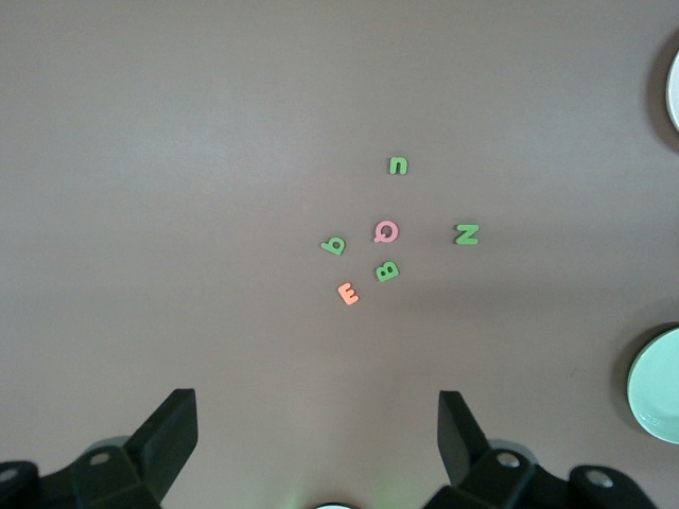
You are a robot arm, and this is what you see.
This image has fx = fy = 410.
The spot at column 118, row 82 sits 23.4 inches from the camera.
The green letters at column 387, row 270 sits 24.8 inches from the camera.
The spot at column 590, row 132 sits 23.1 inches from the camera.
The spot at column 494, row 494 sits 3.6 inches from the camera.
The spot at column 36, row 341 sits 26.5 inches from the camera.
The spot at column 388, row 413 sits 26.6 inches from the camera.
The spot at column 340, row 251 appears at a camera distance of 24.6 inches.
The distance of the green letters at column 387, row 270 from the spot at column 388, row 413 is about 9.5 inches.
